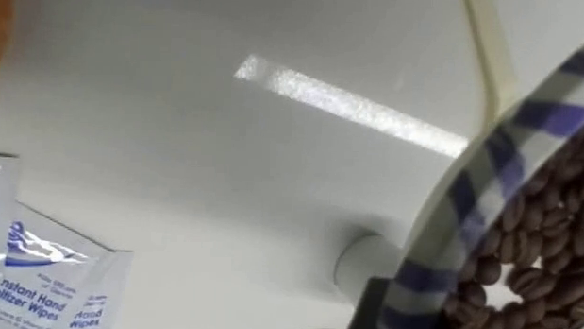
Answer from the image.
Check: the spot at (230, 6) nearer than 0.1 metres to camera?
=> Nope.
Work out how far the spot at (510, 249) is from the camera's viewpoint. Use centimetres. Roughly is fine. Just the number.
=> 18
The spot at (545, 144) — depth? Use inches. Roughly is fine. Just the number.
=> 5
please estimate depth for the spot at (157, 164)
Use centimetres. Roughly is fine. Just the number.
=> 27
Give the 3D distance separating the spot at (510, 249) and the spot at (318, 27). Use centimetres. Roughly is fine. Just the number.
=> 13
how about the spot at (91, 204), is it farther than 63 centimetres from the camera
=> Nope.
